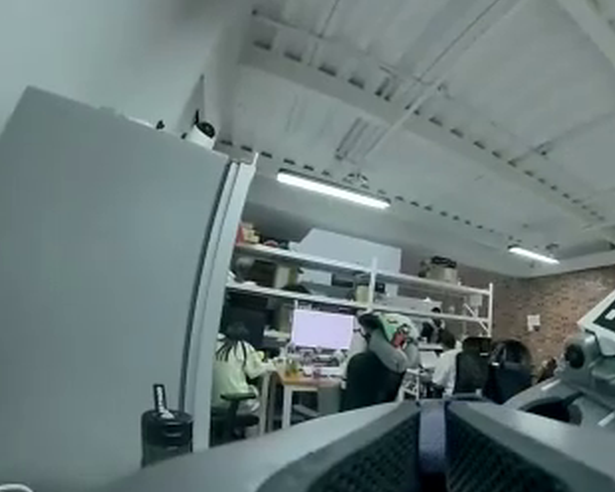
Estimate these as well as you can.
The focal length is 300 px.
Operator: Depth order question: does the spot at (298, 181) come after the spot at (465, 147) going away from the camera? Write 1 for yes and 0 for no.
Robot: 1
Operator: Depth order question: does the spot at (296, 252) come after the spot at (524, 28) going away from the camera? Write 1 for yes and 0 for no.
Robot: 1
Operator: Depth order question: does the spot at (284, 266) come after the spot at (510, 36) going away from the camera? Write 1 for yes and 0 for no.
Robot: 1
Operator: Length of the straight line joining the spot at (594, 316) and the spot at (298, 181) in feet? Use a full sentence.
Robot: From the spot at (594, 316) to the spot at (298, 181) it is 9.5 feet.
